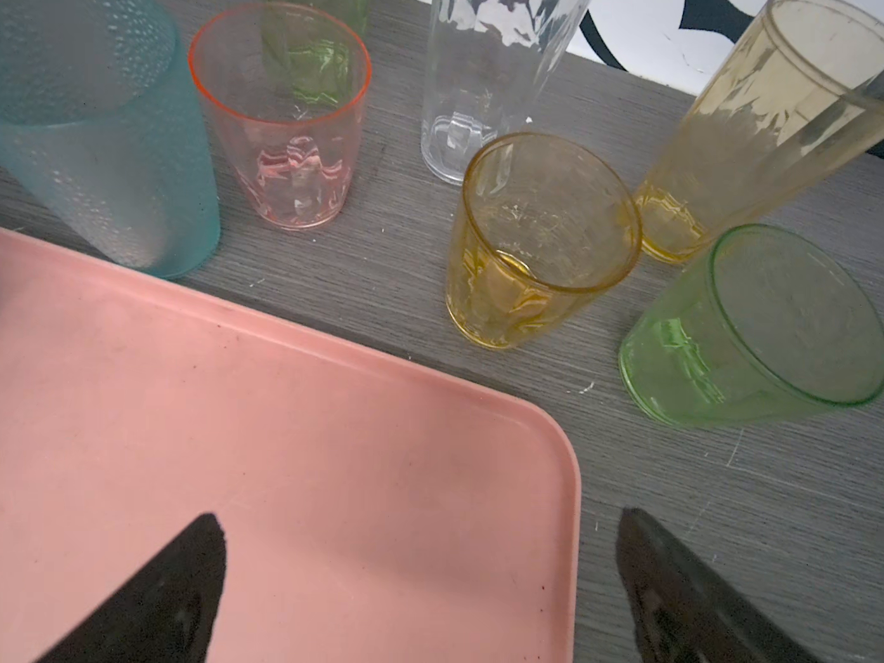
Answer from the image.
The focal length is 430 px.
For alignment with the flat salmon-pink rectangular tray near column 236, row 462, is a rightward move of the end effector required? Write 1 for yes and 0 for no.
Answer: 0
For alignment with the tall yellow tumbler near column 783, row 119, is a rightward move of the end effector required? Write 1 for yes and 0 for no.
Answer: 1
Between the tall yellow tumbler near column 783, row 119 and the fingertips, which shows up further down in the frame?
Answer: The fingertips.
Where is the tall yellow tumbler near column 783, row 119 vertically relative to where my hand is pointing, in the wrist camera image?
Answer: 6.2 cm up.
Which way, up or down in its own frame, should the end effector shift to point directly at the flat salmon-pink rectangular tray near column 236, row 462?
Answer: Down.
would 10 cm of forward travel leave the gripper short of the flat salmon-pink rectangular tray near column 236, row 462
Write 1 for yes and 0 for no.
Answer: 0
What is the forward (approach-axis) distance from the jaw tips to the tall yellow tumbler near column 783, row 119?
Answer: 15.6 cm.
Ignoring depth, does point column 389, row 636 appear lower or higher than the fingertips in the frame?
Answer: Lower.
